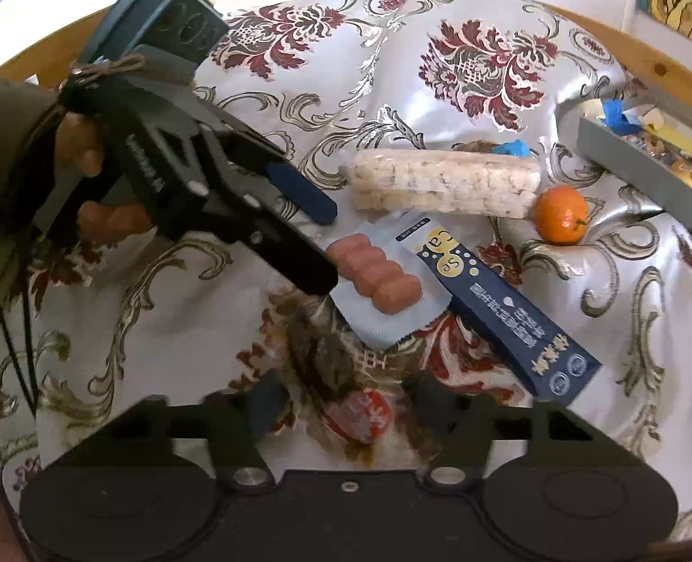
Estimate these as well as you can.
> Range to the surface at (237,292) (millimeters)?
around 187mm
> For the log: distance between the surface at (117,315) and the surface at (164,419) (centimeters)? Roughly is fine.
around 14cm
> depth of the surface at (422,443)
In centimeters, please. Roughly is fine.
around 13cm
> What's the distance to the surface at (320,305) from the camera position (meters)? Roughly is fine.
around 0.19m
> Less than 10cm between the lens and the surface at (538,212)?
no
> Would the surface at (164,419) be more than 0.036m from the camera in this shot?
yes
